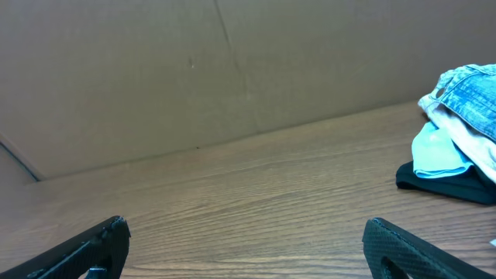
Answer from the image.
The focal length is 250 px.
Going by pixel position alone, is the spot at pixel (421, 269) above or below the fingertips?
Below

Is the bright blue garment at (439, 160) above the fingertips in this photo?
Yes

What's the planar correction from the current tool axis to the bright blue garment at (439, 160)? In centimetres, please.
Right 24.8 centimetres / down 8.7 centimetres

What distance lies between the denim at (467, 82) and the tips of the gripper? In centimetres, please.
Approximately 42.1 centimetres

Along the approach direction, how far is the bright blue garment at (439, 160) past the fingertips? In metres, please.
Approximately 0.209 metres

